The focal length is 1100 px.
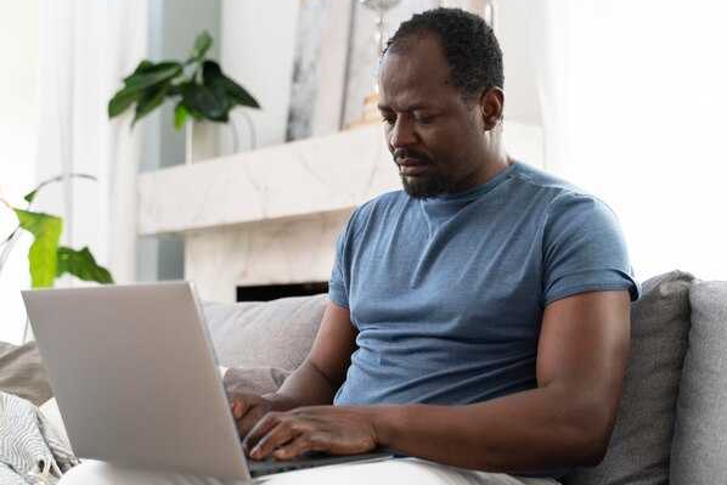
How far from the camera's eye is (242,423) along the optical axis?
1534 mm

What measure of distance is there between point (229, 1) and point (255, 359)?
2.87 meters

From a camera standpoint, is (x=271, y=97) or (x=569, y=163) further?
(x=271, y=97)

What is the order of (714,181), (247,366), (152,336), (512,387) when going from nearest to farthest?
(152,336)
(512,387)
(247,366)
(714,181)

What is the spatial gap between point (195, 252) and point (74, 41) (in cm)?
95

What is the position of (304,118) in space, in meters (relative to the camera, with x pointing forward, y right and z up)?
(4.12, -0.22, 0.46)

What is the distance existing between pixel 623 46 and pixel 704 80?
28 centimetres

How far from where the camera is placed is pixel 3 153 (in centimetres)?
432

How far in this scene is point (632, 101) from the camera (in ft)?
9.91

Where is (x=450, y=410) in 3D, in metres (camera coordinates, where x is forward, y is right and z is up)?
(1.37, 0.11, -0.21)

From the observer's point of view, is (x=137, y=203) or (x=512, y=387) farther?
(x=137, y=203)

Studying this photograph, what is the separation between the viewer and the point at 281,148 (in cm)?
374

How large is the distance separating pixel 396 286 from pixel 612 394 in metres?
0.41

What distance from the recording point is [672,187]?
2891 millimetres

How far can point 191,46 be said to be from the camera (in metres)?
4.69

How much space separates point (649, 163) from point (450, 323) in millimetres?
1574

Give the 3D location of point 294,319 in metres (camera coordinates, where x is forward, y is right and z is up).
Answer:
(2.19, -0.14, -0.15)

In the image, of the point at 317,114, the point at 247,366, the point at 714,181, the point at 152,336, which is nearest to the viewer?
the point at 152,336

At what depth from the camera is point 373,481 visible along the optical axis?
1268mm

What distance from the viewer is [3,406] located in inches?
72.3

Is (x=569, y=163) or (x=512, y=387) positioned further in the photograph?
(x=569, y=163)

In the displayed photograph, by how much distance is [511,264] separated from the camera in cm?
153

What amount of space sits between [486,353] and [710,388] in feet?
0.98
